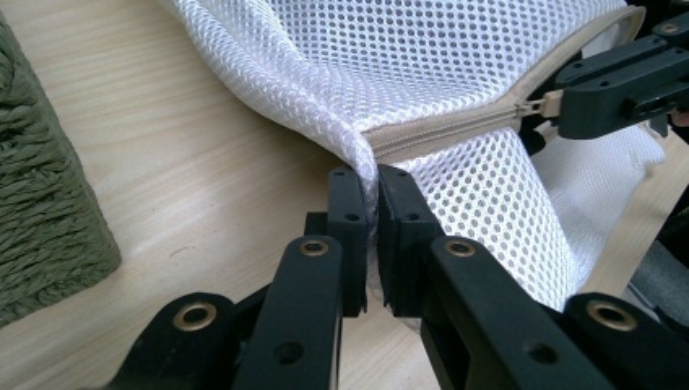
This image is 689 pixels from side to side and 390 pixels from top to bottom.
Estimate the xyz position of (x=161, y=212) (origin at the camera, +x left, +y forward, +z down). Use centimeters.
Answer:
(9.3, 17.9, 0.9)

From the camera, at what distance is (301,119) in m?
0.128

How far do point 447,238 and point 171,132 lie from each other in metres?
0.180

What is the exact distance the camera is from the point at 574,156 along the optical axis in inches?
10.83

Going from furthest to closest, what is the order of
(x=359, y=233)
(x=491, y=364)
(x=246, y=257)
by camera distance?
1. (x=246, y=257)
2. (x=359, y=233)
3. (x=491, y=364)

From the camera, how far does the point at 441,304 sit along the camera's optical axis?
0.247 ft

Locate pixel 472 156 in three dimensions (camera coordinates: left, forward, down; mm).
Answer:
(-51, 141, -15)

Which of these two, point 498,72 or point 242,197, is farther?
point 242,197

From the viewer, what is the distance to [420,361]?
0.595 feet

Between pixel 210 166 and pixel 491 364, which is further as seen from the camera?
pixel 210 166

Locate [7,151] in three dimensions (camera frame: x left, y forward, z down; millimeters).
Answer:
(77, 81, -10)

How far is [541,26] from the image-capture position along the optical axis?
0.153m

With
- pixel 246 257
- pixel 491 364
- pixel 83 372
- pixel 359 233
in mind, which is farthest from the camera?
pixel 246 257

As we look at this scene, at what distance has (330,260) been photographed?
71mm

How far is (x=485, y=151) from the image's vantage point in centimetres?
14.1

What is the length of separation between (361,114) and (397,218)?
0.054 metres

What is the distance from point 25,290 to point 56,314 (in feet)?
0.062

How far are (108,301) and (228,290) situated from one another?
0.165 feet

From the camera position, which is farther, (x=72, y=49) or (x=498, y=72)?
(x=72, y=49)

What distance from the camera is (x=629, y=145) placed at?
0.307 meters

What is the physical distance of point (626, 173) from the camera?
29.8 cm

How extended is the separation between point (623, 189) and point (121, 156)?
0.366m

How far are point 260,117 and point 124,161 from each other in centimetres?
8.2
